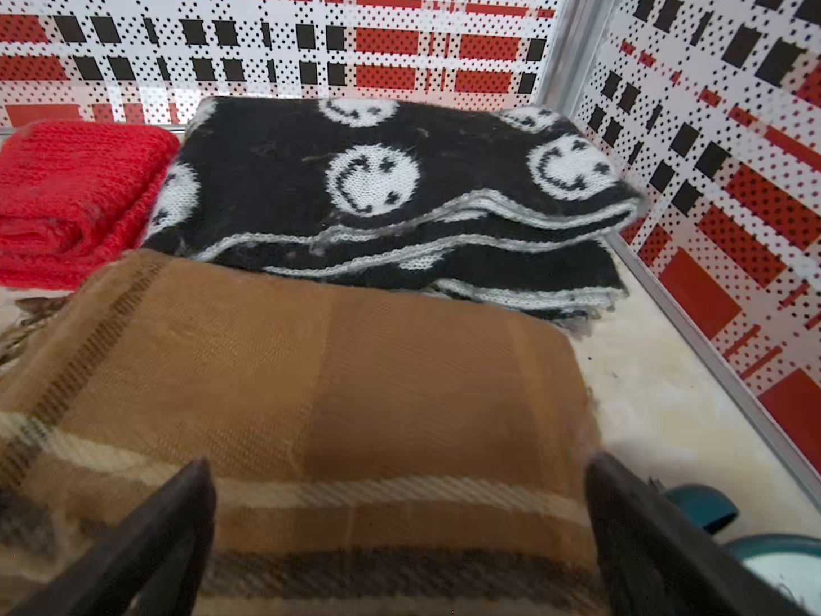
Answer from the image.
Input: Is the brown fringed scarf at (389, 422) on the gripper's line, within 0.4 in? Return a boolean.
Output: False
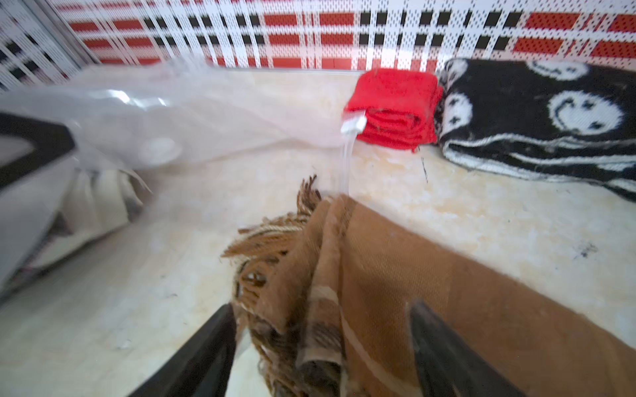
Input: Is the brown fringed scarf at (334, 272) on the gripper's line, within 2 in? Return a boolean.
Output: True
